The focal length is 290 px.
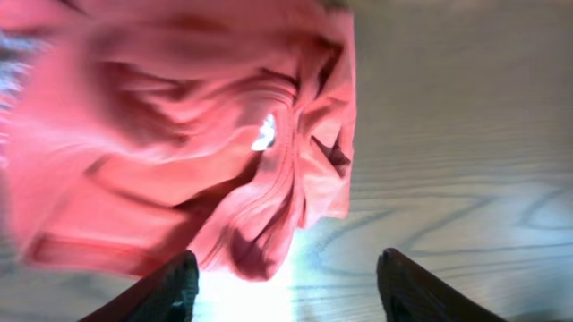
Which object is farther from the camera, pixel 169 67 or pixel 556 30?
pixel 556 30

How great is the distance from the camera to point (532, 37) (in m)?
0.26

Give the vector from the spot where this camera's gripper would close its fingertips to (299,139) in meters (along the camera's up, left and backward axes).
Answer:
(0.050, -0.009, -0.116)

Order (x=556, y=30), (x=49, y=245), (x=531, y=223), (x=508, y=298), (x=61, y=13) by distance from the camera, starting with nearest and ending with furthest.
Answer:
(x=61, y=13), (x=49, y=245), (x=556, y=30), (x=531, y=223), (x=508, y=298)

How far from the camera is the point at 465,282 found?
12.74 inches

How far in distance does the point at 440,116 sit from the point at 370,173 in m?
0.08

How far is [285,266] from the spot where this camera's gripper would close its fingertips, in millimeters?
197

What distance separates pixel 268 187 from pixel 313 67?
9.2cm

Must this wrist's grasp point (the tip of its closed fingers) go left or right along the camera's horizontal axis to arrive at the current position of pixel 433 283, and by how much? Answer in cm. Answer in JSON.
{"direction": "right", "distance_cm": 3.5}

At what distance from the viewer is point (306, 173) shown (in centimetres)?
21.8

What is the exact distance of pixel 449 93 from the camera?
25.8 centimetres

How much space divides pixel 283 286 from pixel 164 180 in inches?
6.20

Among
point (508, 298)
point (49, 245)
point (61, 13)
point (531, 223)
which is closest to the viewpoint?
point (61, 13)

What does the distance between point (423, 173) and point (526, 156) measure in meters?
0.11

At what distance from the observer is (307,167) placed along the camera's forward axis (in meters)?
0.22

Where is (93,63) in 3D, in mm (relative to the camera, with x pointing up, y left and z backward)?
(63, 124, -183)

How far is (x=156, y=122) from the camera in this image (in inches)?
7.58

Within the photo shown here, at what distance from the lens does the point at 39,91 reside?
18.1cm

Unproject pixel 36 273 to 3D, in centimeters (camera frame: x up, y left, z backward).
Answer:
(-9.4, 21.3, -24.3)

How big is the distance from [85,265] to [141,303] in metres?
0.21

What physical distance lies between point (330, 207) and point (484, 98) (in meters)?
0.17

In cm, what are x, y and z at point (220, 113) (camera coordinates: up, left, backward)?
(3.3, 4.7, -19.8)

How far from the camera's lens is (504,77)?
262 mm

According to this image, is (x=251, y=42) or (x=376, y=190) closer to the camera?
(x=251, y=42)

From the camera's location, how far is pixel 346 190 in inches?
10.14

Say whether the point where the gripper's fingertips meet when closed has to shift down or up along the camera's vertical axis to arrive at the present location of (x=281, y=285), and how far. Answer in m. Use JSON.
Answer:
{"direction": "down", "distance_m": 0.088}

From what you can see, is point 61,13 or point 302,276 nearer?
point 61,13
